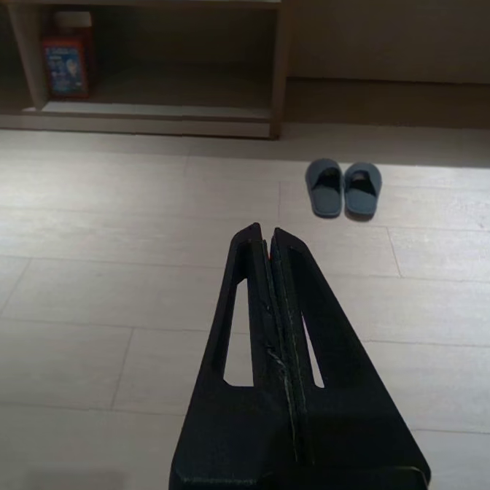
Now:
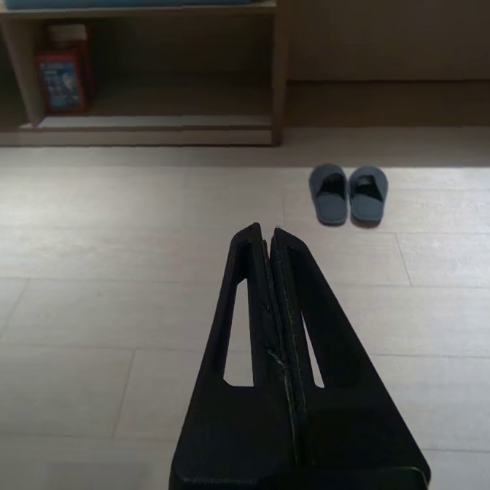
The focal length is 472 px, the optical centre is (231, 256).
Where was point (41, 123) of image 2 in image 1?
[44, 107]
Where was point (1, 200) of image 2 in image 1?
[2, 181]
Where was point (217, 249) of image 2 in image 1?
[215, 237]
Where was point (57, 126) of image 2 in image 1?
[59, 111]
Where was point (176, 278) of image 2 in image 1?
[174, 262]
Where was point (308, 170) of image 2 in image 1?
[304, 164]
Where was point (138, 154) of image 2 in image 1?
[139, 142]
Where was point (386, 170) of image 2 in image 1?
[381, 166]
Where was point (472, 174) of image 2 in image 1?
[462, 174]
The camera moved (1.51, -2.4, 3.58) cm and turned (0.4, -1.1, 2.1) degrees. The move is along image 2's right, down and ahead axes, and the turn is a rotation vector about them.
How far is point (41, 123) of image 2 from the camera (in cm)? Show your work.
Same point in image 1: (44, 107)
Lens distortion: small
Without the rotation = (44, 107) rotated by (-0.4, 1.1, -2.1) degrees = (50, 118)
Disparity in x = 50 - 41 = 9 px, too small to triangulate
Depth ~ 158.2 cm
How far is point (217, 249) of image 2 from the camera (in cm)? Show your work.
Same point in image 1: (215, 237)
Lens distortion: small
Without the rotation = (215, 237) rotated by (-0.4, 1.1, -2.1) degrees = (223, 241)
Disparity in y = 241 - 249 = -8 px, too small to triangulate
Depth ~ 118.0 cm
